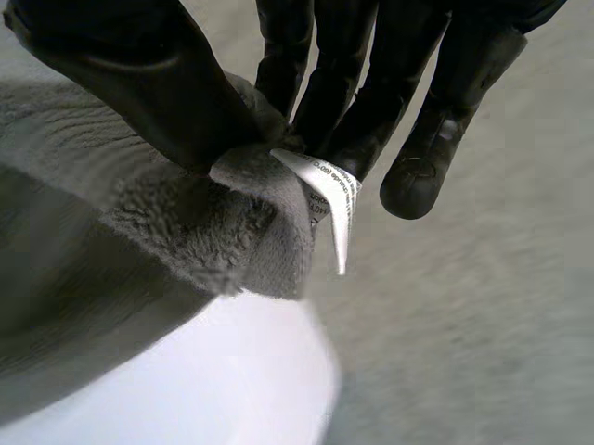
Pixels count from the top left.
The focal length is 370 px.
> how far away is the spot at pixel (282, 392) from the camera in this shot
0.478 metres.
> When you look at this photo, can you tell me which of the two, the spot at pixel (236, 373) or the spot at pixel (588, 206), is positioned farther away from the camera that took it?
The spot at pixel (588, 206).
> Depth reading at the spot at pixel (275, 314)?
0.535 metres.
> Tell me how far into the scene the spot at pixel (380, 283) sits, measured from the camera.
0.602 metres.
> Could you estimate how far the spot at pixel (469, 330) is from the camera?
0.568 metres.
